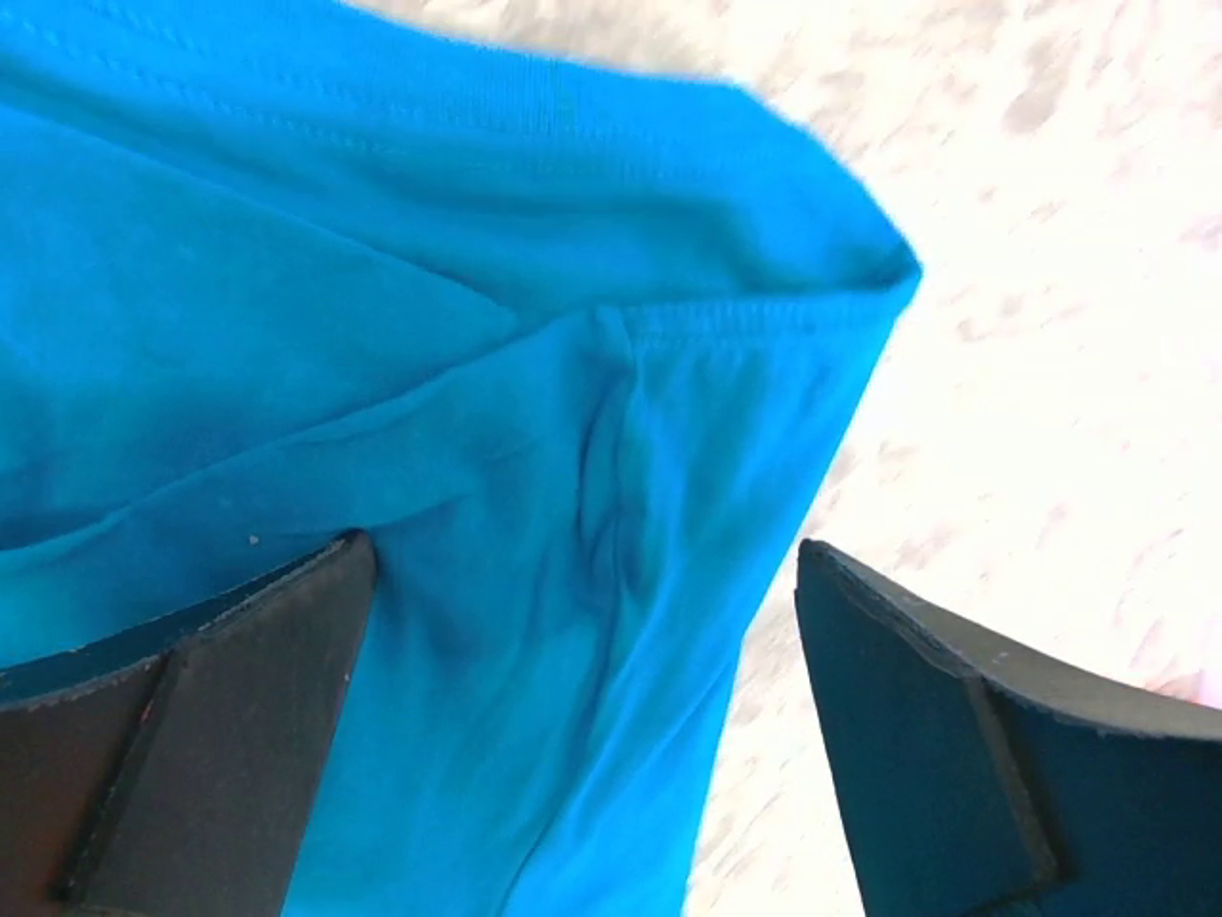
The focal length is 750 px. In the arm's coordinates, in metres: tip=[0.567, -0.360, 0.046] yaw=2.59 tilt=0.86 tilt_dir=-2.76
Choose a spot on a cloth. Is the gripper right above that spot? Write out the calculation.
Cloth: pixel (531, 319)
Spot straight below the gripper: (532, 527)
Offset right in the picture ≈ 0.001 m
Offset up in the picture ≈ 0.045 m
Picture right, in the arm's axes = (cos(yaw), sin(yaw)) = (cos(2.59), sin(2.59)) = (-0.852, 0.524)
Picture up, in the arm's axes = (-sin(yaw), cos(yaw)) = (-0.524, -0.852)
Move = offset right · picture right + offset up · picture up = 0.001 · (-0.852, 0.524) + 0.045 · (-0.524, -0.852) = (-0.024, -0.038) m
Goal = tip + move = (0.567, -0.360) + (-0.024, -0.038) = (0.543, -0.398) m
Length of the move = √((-0.024)² + (-0.038)²) = 0.045 m
Lined up (within 0.02 m)? 0.045 ≥ 0.02, so no
